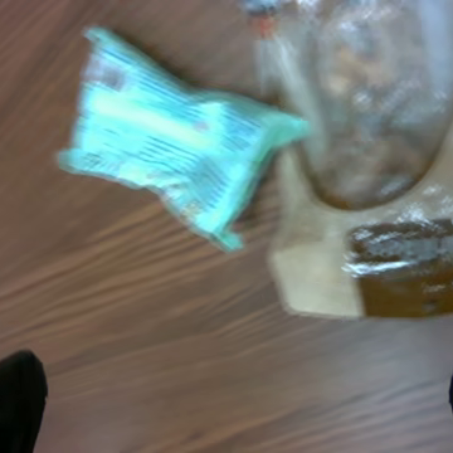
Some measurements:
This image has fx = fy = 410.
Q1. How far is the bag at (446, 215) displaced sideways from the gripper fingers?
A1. 82 mm to the right

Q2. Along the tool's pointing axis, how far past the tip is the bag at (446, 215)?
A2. ~92 mm

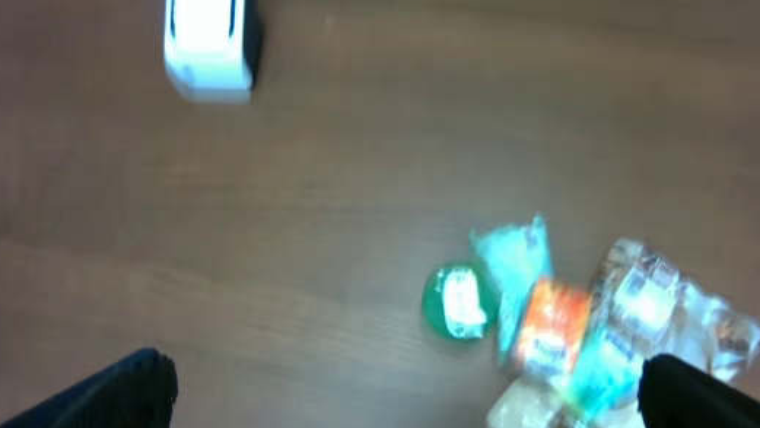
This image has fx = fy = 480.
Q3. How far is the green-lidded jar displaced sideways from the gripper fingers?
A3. 33 mm to the right

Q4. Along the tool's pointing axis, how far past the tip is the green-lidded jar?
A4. ~263 mm

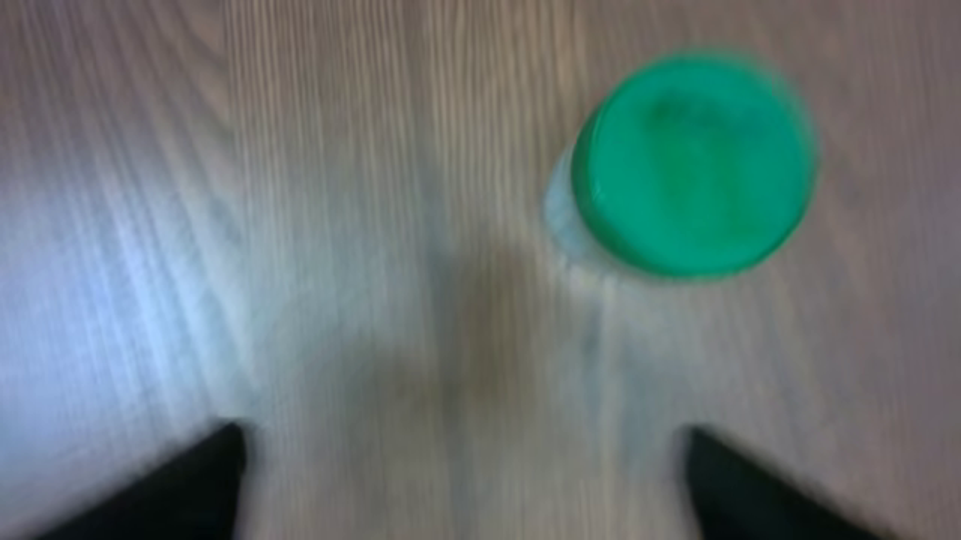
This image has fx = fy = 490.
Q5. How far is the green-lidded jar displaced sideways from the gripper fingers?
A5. 58 mm to the right

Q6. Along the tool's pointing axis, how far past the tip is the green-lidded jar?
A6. ~62 mm

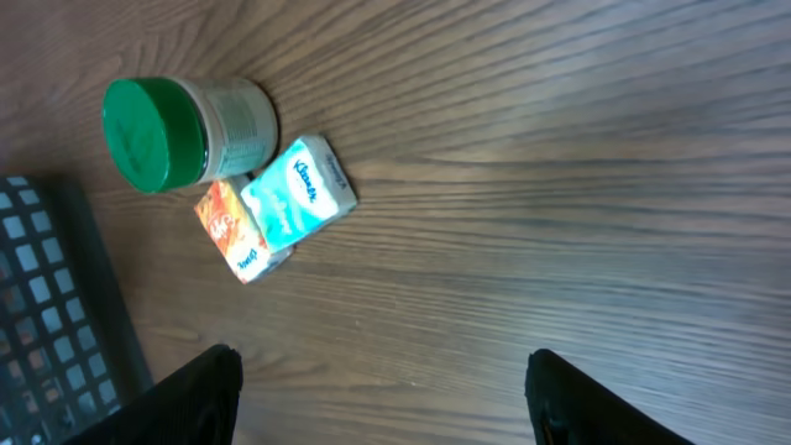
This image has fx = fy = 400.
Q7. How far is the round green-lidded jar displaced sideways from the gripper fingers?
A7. 114 mm to the left

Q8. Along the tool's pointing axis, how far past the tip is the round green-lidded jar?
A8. ~152 mm

